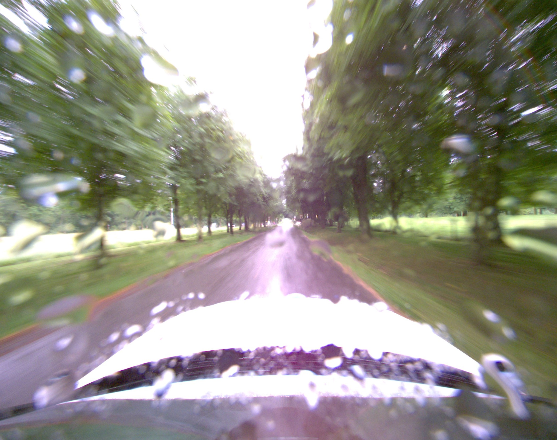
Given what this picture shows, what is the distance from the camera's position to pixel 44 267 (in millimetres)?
10940

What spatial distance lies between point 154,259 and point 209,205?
74.6 feet

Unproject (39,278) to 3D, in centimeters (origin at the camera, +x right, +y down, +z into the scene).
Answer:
(-890, 215, 763)

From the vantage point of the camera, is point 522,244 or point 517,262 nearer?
point 517,262

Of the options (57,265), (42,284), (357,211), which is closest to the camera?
(42,284)

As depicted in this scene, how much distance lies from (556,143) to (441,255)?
25.7 feet

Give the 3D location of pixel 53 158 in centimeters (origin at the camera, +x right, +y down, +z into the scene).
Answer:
(-890, -230, 810)

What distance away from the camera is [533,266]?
6472mm

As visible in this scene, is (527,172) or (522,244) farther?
(527,172)

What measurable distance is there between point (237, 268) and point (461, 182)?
1632cm

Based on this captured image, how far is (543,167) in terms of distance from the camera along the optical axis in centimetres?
1033

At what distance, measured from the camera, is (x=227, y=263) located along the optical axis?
7755mm

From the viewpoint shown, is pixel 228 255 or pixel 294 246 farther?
pixel 294 246

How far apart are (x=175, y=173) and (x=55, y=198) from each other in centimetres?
777

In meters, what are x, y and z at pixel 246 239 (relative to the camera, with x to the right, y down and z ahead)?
(-3.40, 1.95, 19.92)

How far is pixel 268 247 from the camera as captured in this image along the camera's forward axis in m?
12.0

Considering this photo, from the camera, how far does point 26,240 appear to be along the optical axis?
27.8 meters

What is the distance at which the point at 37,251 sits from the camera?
18022 millimetres

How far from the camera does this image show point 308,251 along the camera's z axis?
34.0 feet

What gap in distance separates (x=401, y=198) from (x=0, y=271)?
2843 cm

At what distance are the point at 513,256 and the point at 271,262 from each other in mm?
9375

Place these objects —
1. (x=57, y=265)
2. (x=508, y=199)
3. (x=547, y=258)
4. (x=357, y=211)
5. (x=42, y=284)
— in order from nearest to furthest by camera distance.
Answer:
(x=42, y=284) < (x=547, y=258) < (x=57, y=265) < (x=508, y=199) < (x=357, y=211)

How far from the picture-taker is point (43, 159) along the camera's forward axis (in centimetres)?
832
